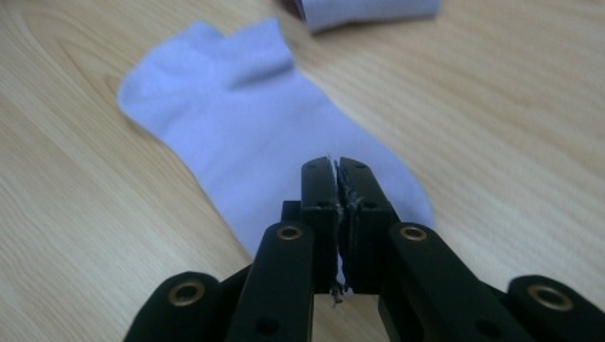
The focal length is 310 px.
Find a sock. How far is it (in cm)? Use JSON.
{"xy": [217, 93], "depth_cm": 17.6}
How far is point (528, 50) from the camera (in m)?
0.180
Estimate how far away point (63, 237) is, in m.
0.151
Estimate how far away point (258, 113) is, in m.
0.170
